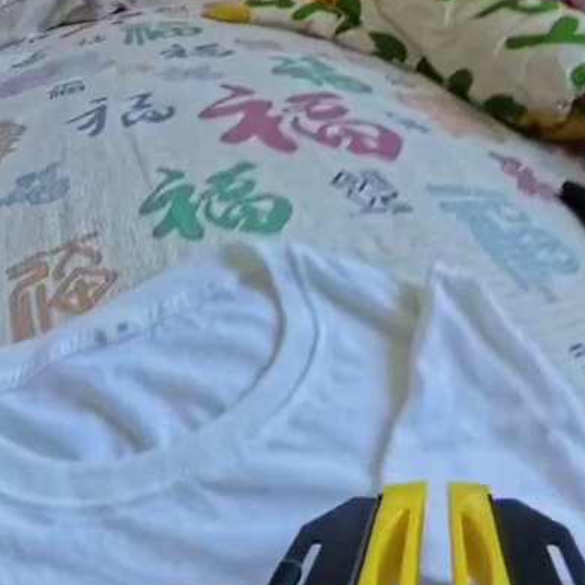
### So how far is point column 552, row 478 from point column 466, row 164 (mm)? Number only.
412

### Let me know the depth of point column 375, row 414. (Unit: mm) Number only.
213

### Point column 552, row 478 is how far from the camera (mm)? Number only.
197

### For my depth test, please say which of point column 409, row 421 and point column 187, row 245 is the farther object.
point column 187, row 245

### Distance of point column 551, row 472 from the lens (mm)? Number only.
200

